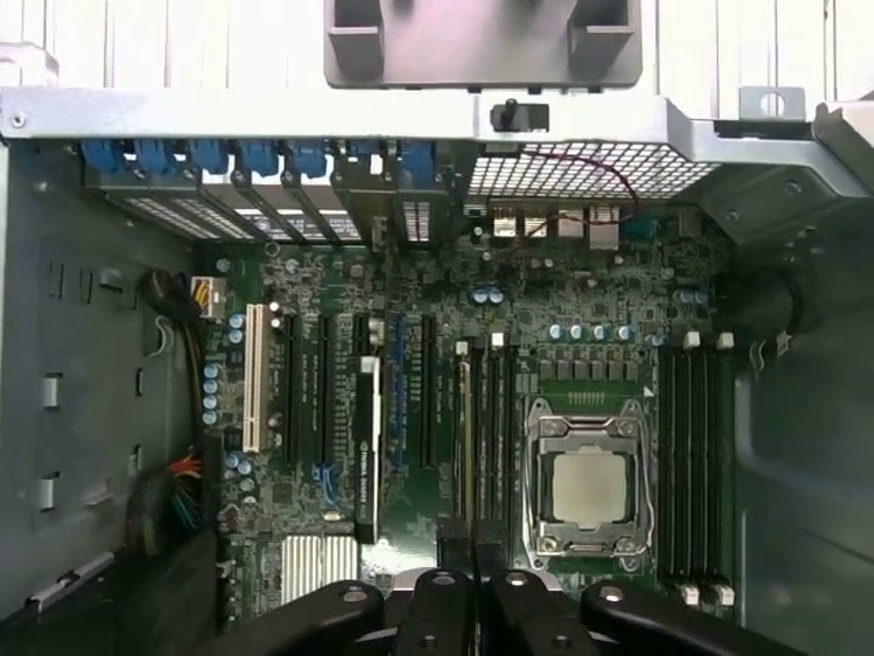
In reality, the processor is 0.045 m wide.
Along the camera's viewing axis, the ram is 0.323 m out.
